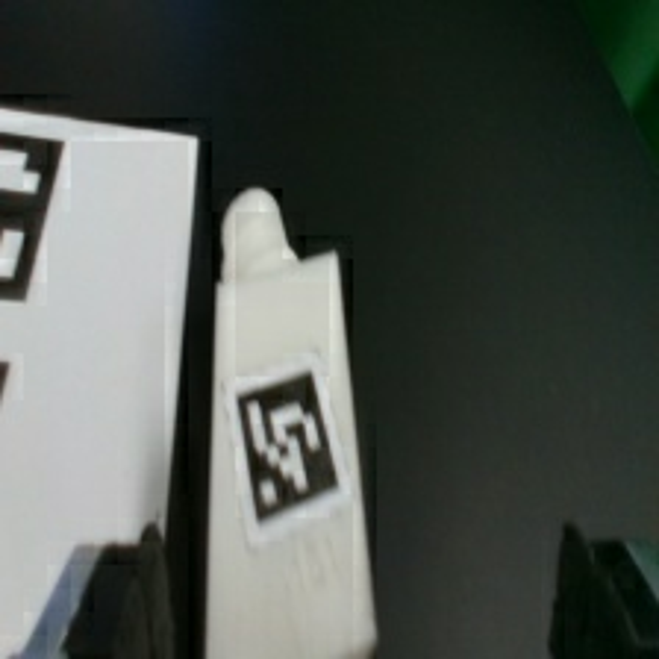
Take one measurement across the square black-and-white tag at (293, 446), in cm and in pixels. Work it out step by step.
Real span ≈ 2.3 cm
Edge pixels: (238, 456), (336, 439)
Span in pixels = sqrt((336 - 238)^2 + (456 - 439)^2) = 99 px
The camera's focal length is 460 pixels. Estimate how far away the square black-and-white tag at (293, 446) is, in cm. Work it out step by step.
Distance = focal length * real span / span in pixels = 460 * 2.3 / 99 = 10.7 cm
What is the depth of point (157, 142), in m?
0.193
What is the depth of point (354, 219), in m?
0.198
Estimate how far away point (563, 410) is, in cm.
17.8
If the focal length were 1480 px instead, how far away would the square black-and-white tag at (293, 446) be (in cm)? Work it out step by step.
Distance = focal length * real span / span in pixels = 1480 * 2.3 / 99 = 34.4 cm
